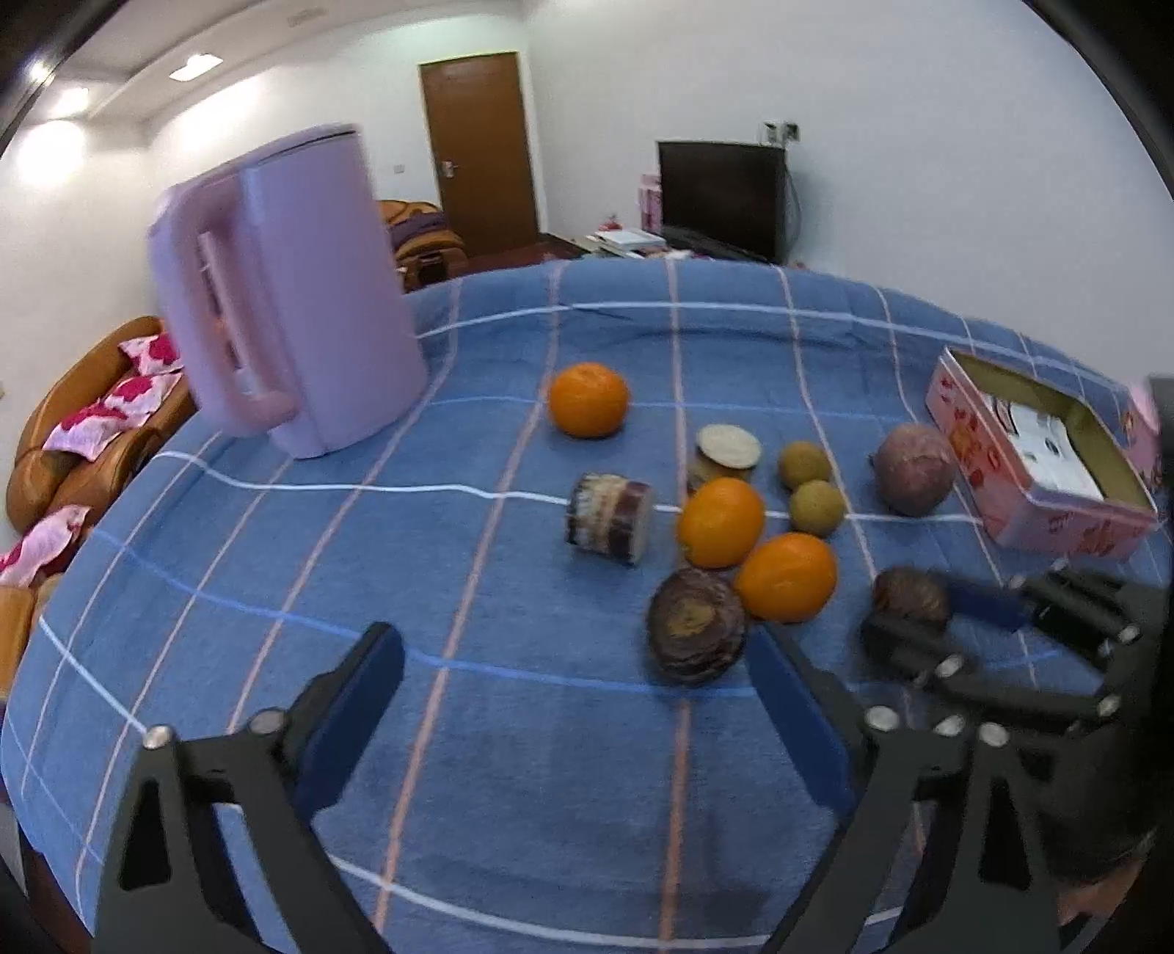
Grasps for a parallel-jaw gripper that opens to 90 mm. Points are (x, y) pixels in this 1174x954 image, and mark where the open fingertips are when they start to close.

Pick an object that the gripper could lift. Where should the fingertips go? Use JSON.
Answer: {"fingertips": [[528, 417], [640, 395]]}

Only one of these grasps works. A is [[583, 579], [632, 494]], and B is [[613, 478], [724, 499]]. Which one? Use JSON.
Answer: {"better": "A", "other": "misses"}

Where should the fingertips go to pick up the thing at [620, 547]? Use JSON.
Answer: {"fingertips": [[550, 523], [673, 542]]}

